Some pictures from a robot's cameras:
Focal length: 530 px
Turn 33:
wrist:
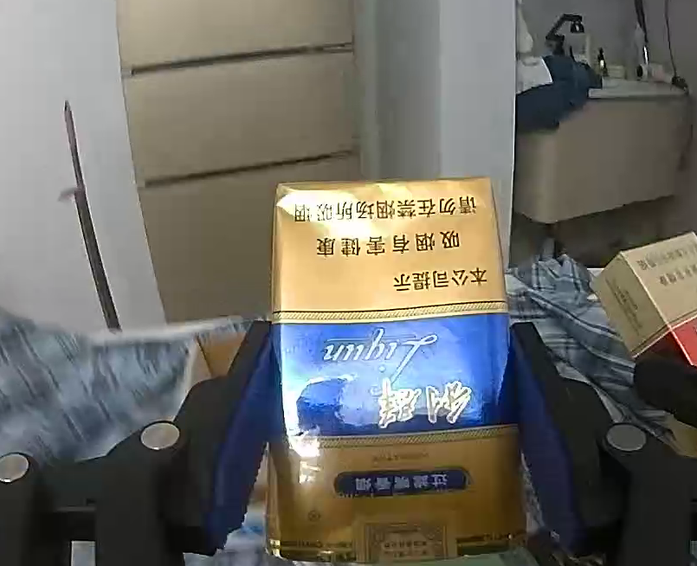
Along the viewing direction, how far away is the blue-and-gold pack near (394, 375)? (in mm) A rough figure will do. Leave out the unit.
111
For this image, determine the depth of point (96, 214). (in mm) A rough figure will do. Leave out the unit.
1555
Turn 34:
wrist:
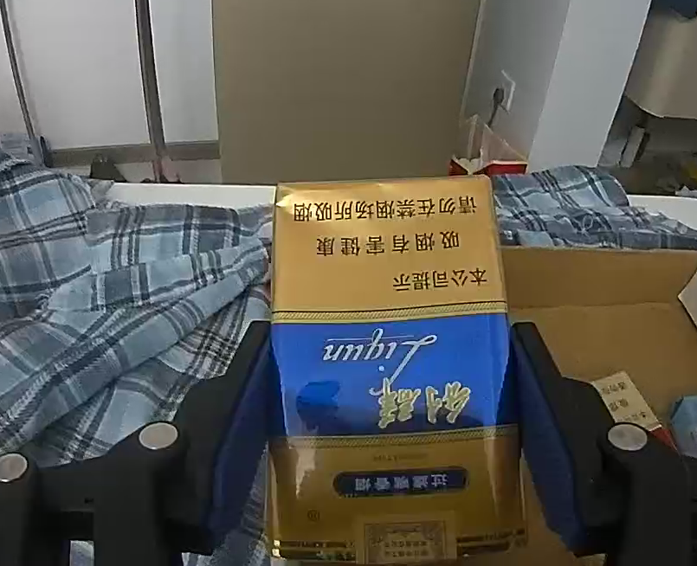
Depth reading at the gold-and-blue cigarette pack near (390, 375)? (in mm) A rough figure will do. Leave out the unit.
110
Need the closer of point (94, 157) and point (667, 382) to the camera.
point (667, 382)
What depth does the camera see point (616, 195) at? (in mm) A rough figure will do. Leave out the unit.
368
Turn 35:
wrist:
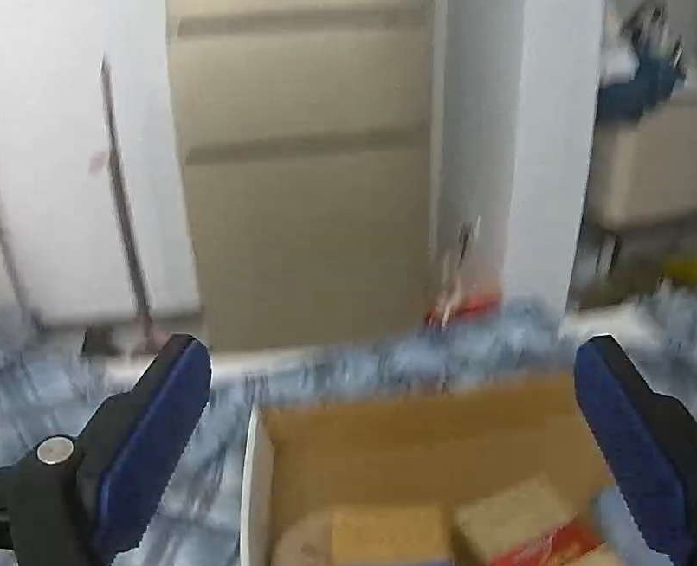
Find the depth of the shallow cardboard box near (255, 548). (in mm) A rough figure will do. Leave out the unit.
229
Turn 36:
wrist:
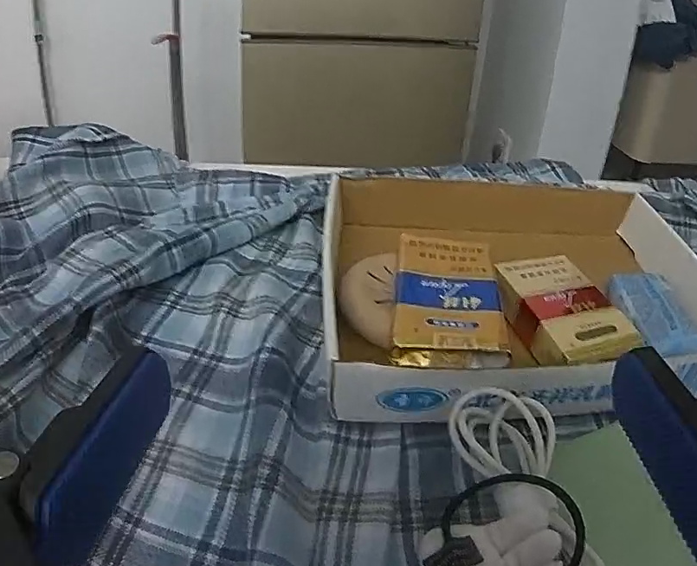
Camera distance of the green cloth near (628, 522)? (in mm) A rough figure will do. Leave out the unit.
190
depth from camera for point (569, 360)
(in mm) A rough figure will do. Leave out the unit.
250
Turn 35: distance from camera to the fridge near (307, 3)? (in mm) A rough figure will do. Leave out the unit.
885
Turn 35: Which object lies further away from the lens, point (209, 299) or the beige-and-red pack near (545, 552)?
point (209, 299)
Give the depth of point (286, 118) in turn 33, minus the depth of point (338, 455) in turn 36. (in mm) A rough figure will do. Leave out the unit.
902
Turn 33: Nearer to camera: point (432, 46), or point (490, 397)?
point (490, 397)
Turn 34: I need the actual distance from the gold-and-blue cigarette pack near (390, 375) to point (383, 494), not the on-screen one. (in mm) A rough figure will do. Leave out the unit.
26
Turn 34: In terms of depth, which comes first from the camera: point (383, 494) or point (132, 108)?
point (383, 494)
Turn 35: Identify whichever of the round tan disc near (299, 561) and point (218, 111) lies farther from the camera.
point (218, 111)
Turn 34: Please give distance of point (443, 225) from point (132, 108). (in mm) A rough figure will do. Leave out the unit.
1599
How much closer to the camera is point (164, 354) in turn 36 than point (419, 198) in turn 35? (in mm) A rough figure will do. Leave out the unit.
858
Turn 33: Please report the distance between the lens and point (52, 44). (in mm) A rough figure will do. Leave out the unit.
1295
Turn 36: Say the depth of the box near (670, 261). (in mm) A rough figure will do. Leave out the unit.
323
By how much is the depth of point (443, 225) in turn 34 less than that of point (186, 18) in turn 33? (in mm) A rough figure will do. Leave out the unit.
853
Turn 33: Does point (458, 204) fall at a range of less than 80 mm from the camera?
Nope
